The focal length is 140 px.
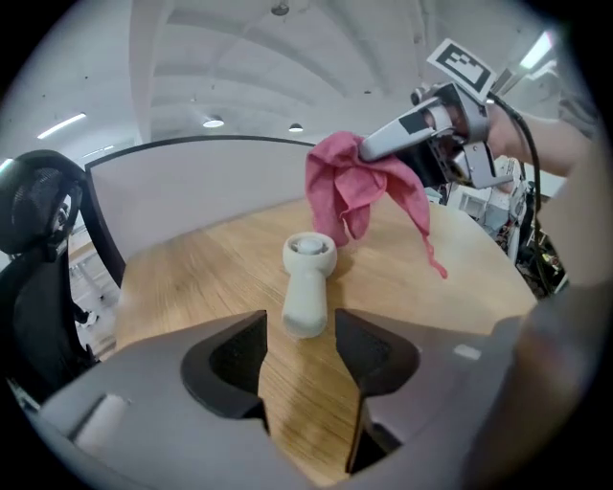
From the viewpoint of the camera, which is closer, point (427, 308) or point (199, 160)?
point (427, 308)

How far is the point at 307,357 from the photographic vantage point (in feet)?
0.352

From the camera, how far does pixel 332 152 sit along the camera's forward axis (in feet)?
0.448

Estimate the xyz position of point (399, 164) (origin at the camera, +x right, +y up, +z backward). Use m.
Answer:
(0.104, 0.085, -0.127)

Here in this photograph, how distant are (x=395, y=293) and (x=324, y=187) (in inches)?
6.56

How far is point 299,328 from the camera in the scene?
0.361 ft

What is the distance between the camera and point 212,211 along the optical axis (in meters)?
0.387

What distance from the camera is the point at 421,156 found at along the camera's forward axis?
0.409 ft

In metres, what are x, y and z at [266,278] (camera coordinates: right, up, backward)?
(-0.052, -0.050, -0.198)

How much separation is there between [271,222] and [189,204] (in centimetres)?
23.8

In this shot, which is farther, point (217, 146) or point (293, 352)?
point (217, 146)

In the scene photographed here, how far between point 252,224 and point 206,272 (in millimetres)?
200

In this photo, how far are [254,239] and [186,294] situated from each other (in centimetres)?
16.9

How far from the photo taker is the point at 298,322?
0.112m

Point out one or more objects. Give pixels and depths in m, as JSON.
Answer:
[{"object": "cloth", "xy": [359, 187], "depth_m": 0.167}]

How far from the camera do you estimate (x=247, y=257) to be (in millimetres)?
241

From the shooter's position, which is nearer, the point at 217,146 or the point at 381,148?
the point at 381,148

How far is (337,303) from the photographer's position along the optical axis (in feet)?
0.520
